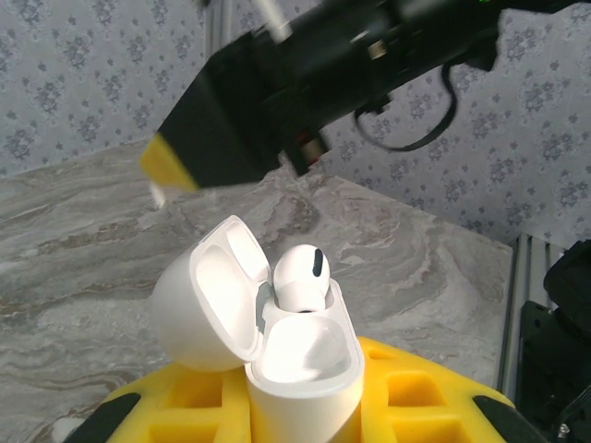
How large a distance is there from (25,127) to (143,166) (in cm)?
51.8

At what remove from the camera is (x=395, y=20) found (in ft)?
0.552

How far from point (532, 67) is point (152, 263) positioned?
2.064 feet

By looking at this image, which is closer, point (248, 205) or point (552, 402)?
point (552, 402)

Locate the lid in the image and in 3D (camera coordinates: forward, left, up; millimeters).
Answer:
[205, 295], at (57, 15, -12)

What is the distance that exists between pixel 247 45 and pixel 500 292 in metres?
0.492

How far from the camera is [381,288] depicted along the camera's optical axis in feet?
1.549

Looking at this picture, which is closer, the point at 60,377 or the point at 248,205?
the point at 60,377

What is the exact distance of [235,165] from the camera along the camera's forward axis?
0.602ft

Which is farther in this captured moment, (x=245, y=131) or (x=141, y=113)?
(x=141, y=113)

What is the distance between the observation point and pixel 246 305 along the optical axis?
0.074 metres

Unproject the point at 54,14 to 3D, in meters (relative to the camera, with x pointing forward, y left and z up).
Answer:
(0.541, 0.370, 0.314)

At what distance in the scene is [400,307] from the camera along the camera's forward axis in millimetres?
448

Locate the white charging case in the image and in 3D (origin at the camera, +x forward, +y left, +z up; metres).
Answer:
(305, 369), at (0.064, -0.001, -0.026)

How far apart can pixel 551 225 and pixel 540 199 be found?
0.052 metres

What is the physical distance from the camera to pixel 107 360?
0.328 m

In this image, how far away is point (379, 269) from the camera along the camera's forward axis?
0.503 metres

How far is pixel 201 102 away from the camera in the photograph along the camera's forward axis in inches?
6.52

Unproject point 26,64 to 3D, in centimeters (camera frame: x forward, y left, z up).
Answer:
(53.4, 40.8, 23.5)
